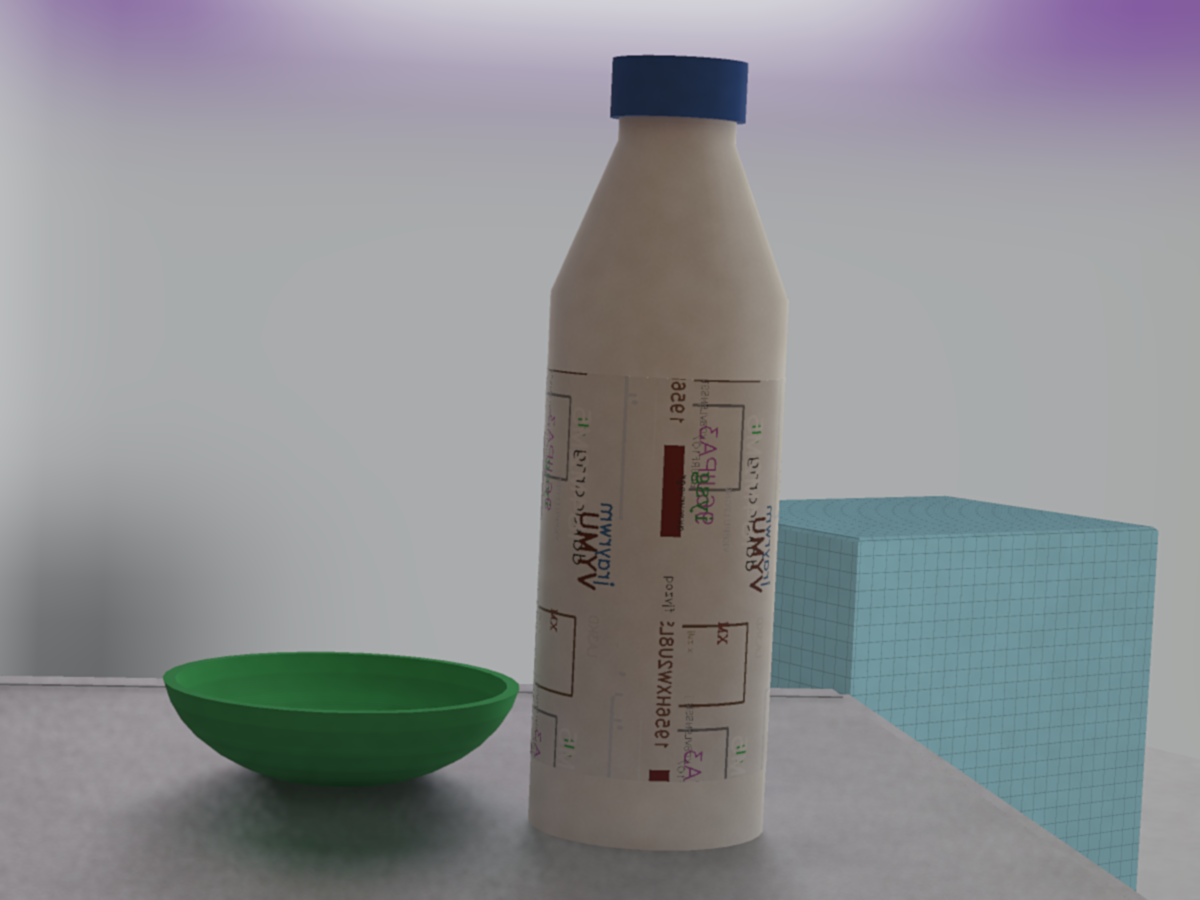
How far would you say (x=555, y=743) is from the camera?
55.0 cm

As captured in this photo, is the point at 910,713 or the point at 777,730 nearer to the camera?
the point at 777,730

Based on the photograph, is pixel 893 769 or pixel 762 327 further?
pixel 893 769

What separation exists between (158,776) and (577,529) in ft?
0.414

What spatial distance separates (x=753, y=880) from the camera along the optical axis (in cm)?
52.0

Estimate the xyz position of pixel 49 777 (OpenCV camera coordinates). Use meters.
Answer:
(-0.128, 0.076, 0.588)

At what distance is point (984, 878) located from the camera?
53.0cm

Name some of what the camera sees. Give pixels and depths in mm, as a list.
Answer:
- bowl (340,733): 568 mm

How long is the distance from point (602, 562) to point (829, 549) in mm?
1857

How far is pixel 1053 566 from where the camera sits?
2.502 m

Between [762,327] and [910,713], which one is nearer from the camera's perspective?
[762,327]

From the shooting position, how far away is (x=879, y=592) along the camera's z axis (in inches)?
93.34

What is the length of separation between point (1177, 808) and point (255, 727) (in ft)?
19.679

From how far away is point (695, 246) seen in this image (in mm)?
537

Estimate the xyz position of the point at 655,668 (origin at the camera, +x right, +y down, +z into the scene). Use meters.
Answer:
(0.012, 0.047, 0.539)

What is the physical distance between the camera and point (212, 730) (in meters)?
0.580

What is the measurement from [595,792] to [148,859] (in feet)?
0.315

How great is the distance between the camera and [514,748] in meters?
0.647
